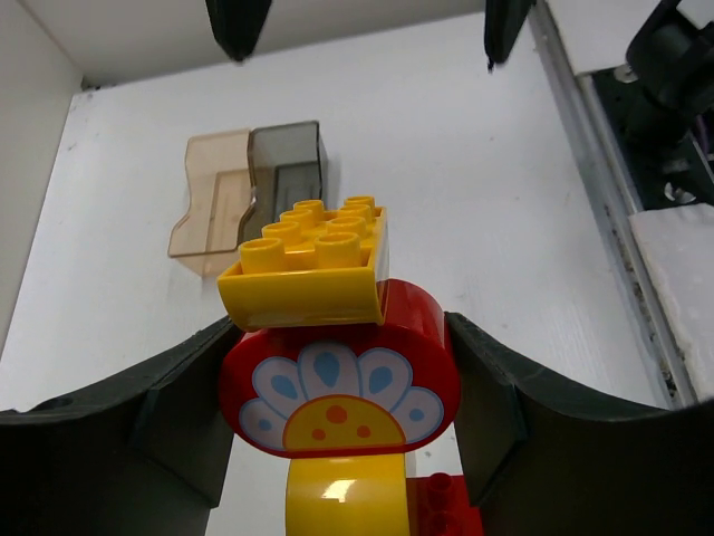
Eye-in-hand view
> Straight-line distance, the rounded red brick seen at (x=337, y=385) to the spot at (x=191, y=357)?
Options: 3.6 cm | 7.1 cm | 5.0 cm
3.6 cm
> Which has the larger depth value, the spot at (x=25, y=261) or the spot at (x=191, y=357)?
Options: the spot at (x=191, y=357) | the spot at (x=25, y=261)
the spot at (x=25, y=261)
> depth check: the spot at (x=510, y=329) vs the spot at (x=382, y=433), which is farther
Options: the spot at (x=510, y=329) | the spot at (x=382, y=433)
the spot at (x=510, y=329)
> how far between the spot at (x=382, y=433) and the spot at (x=25, y=261)
Options: 88.7 cm | 63.0 cm | 44.7 cm
63.0 cm
